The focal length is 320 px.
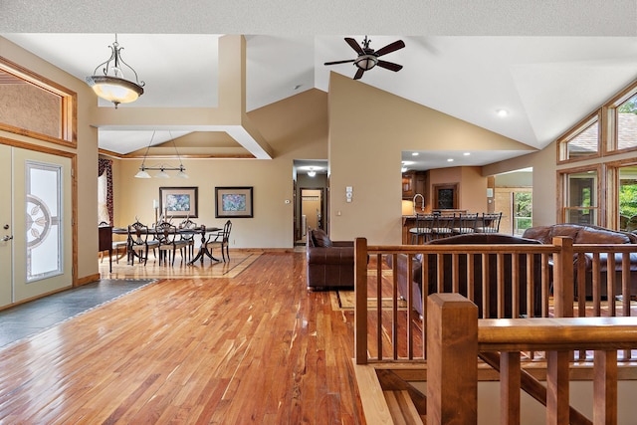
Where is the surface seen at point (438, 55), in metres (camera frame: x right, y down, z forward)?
(2.02, -2.65, 5.44)

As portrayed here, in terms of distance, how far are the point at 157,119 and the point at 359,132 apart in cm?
412

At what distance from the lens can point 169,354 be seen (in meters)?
2.67

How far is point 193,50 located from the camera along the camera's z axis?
4895 mm

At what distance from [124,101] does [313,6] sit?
268 centimetres

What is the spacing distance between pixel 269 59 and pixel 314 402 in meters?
5.96

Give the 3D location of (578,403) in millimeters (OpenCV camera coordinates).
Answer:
(1898, 1394, 2357)

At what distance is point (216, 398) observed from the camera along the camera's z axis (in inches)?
81.4

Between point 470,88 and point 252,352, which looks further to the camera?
point 470,88

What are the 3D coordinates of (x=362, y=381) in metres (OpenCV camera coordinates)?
(0.30, 1.14, 2.17)

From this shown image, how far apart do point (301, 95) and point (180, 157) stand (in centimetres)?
371

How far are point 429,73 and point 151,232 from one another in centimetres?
616

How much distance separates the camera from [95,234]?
17.5 feet

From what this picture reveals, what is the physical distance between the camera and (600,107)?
5438mm

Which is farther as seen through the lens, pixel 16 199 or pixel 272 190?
pixel 272 190

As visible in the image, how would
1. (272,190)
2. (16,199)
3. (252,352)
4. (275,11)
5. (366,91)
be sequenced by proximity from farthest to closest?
(272,190)
(366,91)
(16,199)
(252,352)
(275,11)

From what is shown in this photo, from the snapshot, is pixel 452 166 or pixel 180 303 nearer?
pixel 180 303

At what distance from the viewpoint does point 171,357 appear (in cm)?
262

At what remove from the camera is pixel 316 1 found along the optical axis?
191cm

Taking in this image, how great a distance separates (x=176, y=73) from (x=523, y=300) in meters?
5.93

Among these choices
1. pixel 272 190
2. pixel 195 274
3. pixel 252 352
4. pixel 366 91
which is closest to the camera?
pixel 252 352

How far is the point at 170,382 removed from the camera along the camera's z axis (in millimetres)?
2246

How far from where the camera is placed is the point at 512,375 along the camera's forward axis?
2.31 feet
